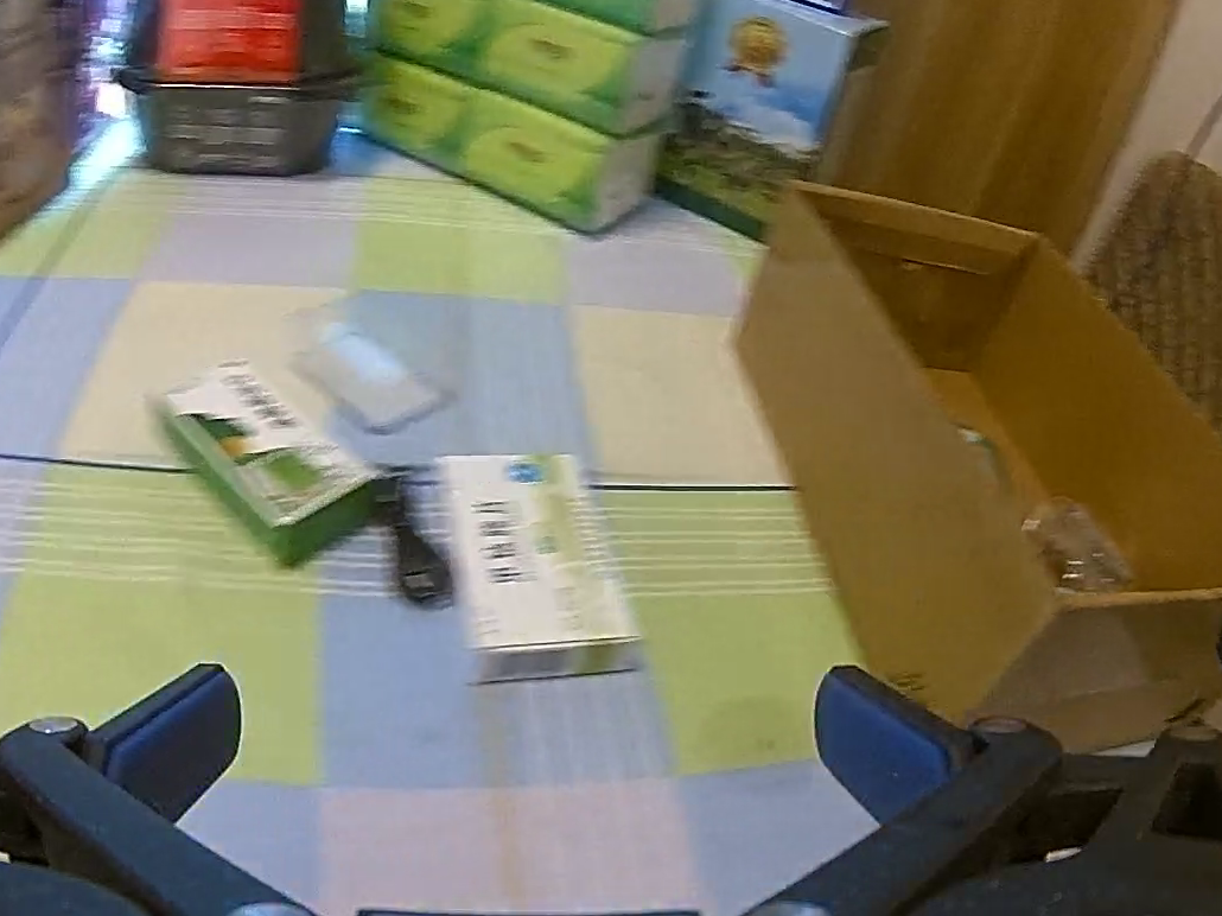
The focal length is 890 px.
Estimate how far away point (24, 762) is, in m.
0.080
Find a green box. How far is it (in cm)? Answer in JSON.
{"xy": [293, 488], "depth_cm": 39.2}
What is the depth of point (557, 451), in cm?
48.4
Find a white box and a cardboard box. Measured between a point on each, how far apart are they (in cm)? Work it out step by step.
White box: pixel (536, 579), depth ≈ 38.4 cm
Cardboard box: pixel (873, 332), depth ≈ 40.7 cm
Difference in the image plane ≈ 20.0 cm
Depth difference = 40.7 - 38.4 = 2.3 cm
Distance = sqrt(difference in the image plane^2 + depth difference^2) = sqrt(20.0^2 + 2.3^2) = 20.1 cm
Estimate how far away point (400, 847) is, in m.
0.303
